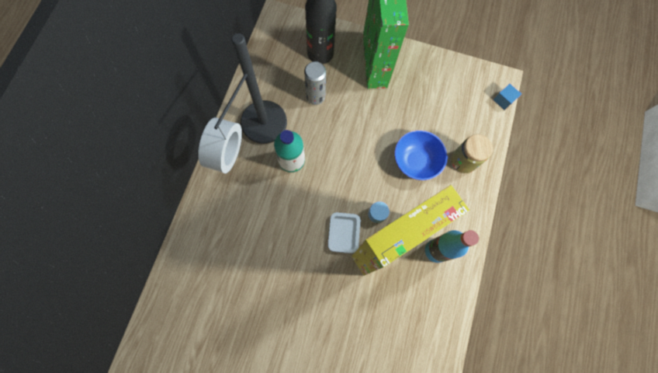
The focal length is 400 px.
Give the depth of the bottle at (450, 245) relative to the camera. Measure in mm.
Approximately 825 mm.
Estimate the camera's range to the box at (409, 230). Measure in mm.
It's 690 mm away.
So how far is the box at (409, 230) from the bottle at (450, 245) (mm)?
About 182 mm, straight-line.
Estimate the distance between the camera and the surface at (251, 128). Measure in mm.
Maybe 1044 mm.
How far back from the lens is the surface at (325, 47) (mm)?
1044 mm or so.
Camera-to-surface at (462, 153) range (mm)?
It's about 963 mm away.
